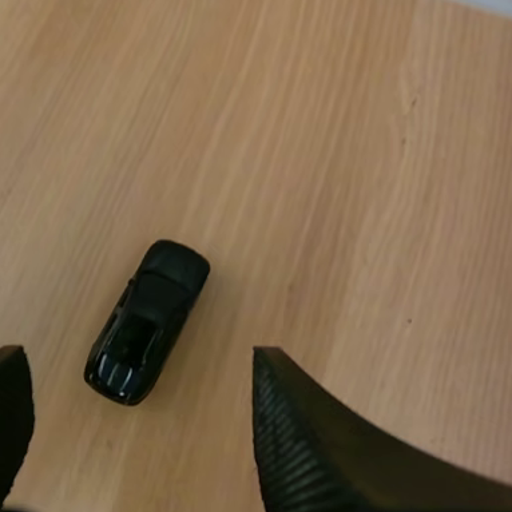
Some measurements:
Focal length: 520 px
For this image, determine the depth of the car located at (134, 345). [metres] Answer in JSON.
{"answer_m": 0.196}
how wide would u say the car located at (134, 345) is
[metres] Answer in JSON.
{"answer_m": 0.027}
